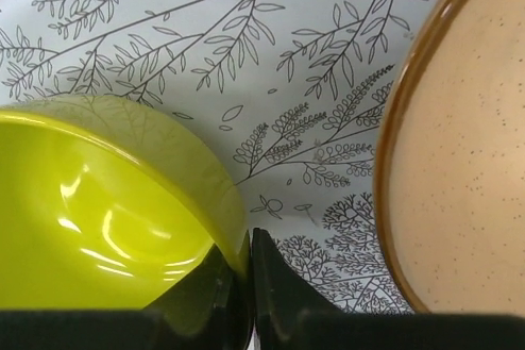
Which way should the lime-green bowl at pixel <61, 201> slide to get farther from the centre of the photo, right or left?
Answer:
Left
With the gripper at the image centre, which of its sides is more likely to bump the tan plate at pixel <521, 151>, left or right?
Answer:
Right
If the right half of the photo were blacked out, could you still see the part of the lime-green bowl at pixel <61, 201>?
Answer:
Yes
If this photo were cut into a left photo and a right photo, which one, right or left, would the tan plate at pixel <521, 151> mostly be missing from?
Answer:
Left
